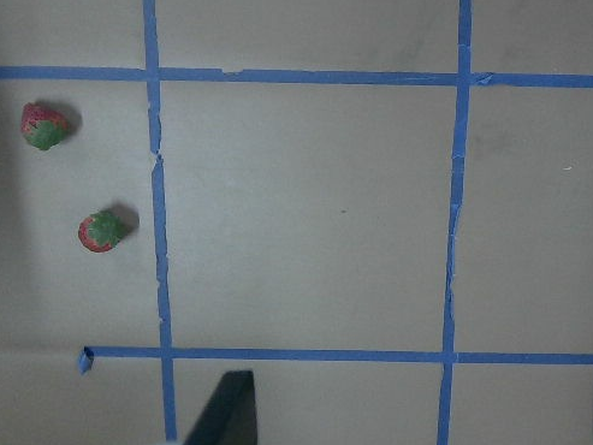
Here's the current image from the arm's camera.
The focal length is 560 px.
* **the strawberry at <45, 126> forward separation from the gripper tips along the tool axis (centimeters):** 26.5
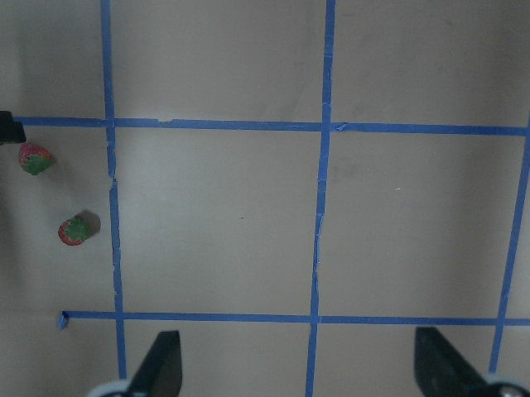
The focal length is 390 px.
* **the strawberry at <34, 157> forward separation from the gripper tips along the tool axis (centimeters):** 26.2
